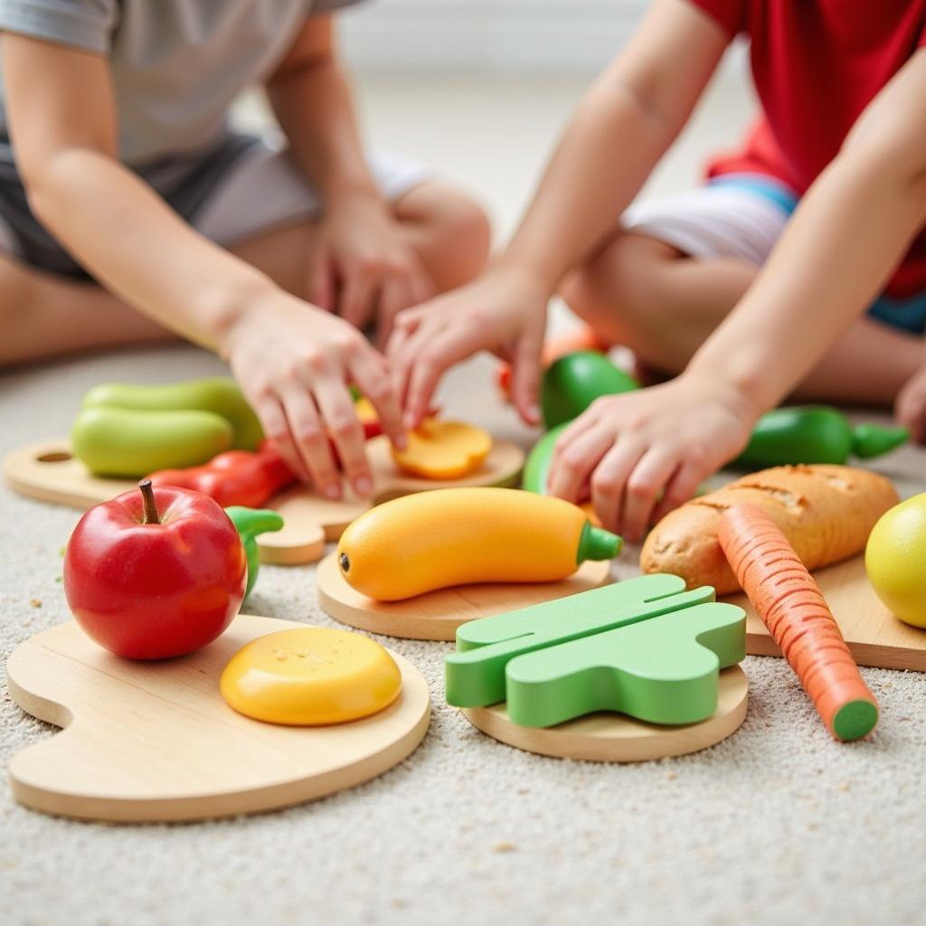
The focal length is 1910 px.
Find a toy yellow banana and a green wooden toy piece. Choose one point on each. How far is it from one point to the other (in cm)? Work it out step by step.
Toy yellow banana: at (466, 541), depth ≈ 92.2 cm
Green wooden toy piece: at (552, 630), depth ≈ 83.9 cm
Difference in the image plane ≈ 5.2 cm
Depth difference = 92.2 - 83.9 = 8.3 cm
Straight-line distance = √(difference in the image plane² + depth difference²) = √(5.2² + 8.3²) = 9.8 cm
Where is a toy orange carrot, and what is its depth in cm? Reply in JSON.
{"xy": [798, 619], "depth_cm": 84.6}
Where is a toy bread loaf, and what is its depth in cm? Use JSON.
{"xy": [789, 504], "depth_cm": 96.2}
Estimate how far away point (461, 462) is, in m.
1.107
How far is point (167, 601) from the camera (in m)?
0.827
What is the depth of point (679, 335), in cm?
128.0
